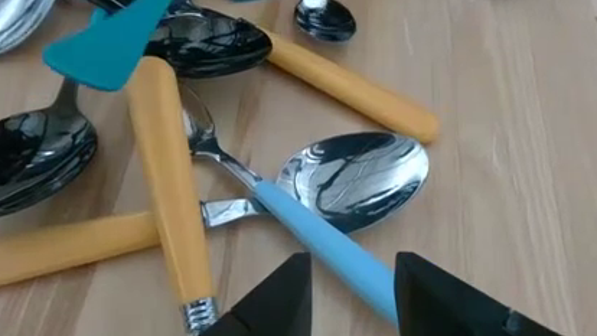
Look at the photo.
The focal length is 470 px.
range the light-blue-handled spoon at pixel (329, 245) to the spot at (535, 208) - 10.3 cm.
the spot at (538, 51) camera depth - 25.5 cm.
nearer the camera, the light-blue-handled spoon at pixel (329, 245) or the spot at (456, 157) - The light-blue-handled spoon at pixel (329, 245).
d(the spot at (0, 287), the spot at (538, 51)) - 27.2 cm.
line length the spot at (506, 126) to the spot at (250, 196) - 13.1 cm.
